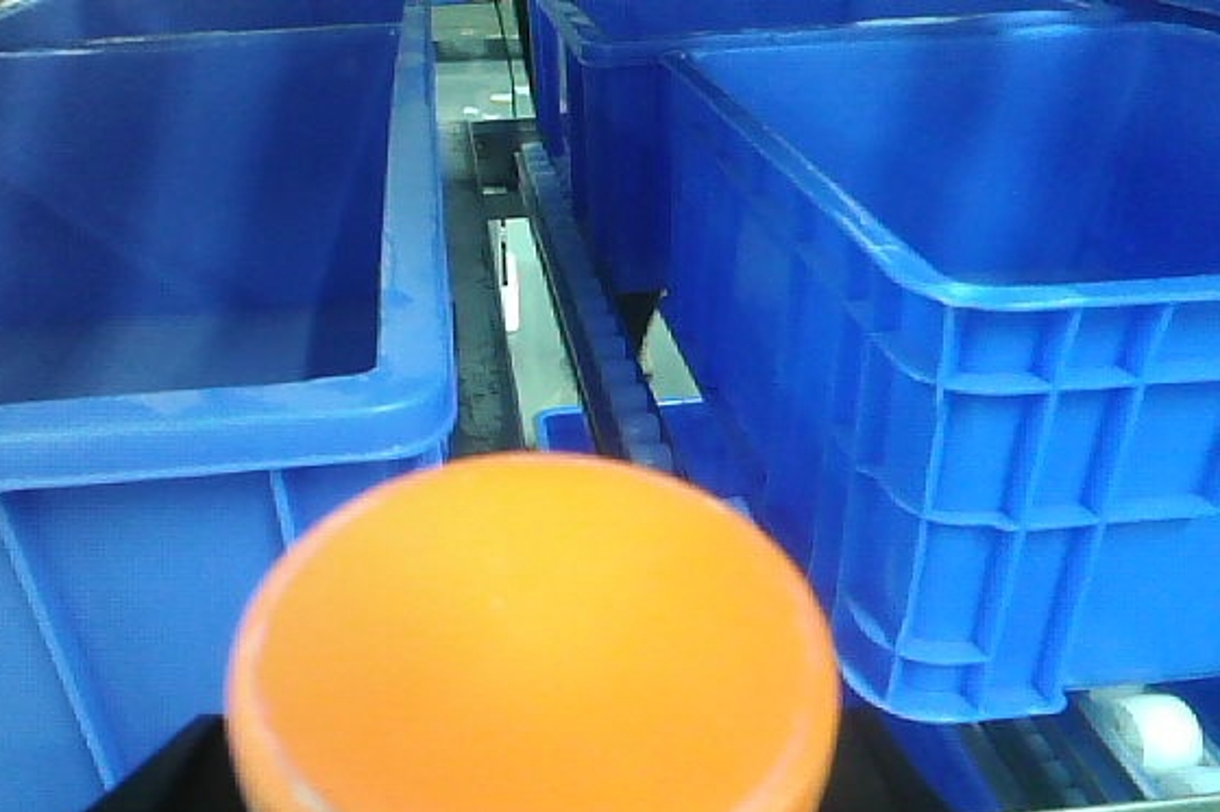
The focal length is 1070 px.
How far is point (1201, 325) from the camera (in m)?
0.294
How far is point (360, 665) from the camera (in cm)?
8.0
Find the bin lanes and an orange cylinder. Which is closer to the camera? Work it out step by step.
Bin lanes: at (598, 351), depth ≈ 63.3 cm
Orange cylinder: at (532, 697), depth ≈ 7.7 cm
Compare the depths: 7.7 < 63.3
Closer: orange cylinder
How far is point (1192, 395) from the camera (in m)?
0.308
